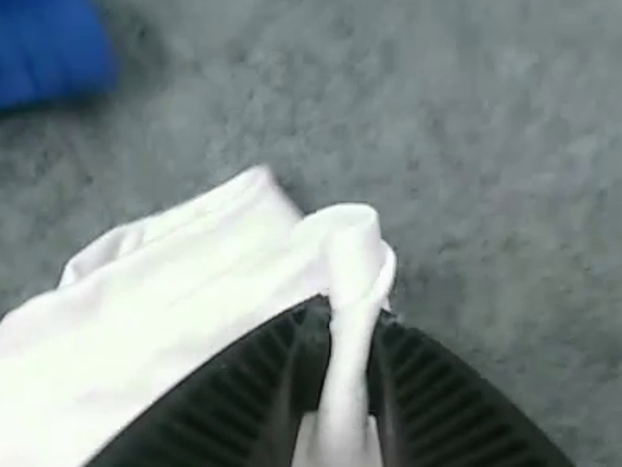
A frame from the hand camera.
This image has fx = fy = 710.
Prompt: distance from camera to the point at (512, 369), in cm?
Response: 19.4cm

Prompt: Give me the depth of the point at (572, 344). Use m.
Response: 0.197m

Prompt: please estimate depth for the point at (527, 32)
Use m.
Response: 0.198m

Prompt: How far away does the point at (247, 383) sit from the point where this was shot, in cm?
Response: 10.9cm

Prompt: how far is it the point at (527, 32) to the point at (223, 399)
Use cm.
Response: 14.4cm

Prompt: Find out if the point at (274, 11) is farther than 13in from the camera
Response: Nope

